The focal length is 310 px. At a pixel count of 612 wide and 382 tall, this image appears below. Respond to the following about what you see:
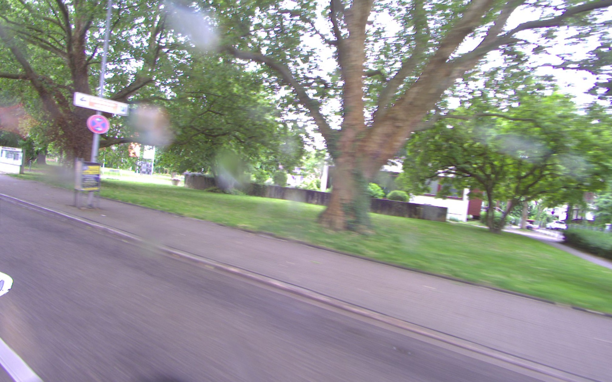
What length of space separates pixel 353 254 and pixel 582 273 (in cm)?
629

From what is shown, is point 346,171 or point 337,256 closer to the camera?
point 337,256

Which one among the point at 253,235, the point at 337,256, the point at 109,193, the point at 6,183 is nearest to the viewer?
the point at 337,256

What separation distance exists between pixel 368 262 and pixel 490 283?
2.49 metres

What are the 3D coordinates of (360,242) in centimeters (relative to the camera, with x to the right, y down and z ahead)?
(145, 113, 864)

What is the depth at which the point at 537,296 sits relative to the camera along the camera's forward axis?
19.1 ft

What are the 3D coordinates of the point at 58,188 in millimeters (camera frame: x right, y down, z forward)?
(-12808, -525, 16154)

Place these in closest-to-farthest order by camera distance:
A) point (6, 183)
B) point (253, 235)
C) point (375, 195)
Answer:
point (253, 235) → point (6, 183) → point (375, 195)

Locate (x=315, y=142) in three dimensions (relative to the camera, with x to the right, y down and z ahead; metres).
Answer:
(0.52, -3.38, 19.42)

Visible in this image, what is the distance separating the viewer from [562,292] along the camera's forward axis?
234 inches

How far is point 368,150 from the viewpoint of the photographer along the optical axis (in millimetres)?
9636

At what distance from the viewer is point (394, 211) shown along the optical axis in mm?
27124

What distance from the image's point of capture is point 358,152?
31.9 feet

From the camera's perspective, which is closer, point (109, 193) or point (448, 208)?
point (109, 193)

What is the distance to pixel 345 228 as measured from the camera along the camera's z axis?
386 inches

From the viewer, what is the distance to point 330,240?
28.1ft

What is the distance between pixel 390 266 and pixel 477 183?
20.8m

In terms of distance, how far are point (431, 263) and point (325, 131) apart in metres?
5.20

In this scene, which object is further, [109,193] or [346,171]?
[109,193]

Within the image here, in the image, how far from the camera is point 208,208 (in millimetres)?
13861

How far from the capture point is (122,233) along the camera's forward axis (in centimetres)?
761

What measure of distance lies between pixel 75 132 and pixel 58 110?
6.14 feet

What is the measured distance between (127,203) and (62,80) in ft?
41.4
